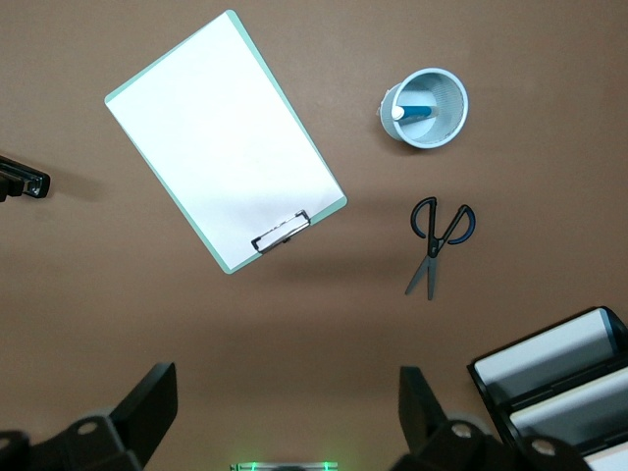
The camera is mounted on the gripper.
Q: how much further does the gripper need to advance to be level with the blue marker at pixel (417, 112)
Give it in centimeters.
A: 32.8 centimeters in the pointing direction.
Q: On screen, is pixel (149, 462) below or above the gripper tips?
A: In the image, pixel (149, 462) is below the gripper tips.
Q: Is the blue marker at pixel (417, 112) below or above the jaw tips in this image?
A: In the image, the blue marker at pixel (417, 112) is above the jaw tips.
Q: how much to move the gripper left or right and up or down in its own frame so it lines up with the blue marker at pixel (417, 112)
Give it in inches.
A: The alignment correction needed for the blue marker at pixel (417, 112) in the gripper's frame is 5.5 inches right and 7.0 inches up.
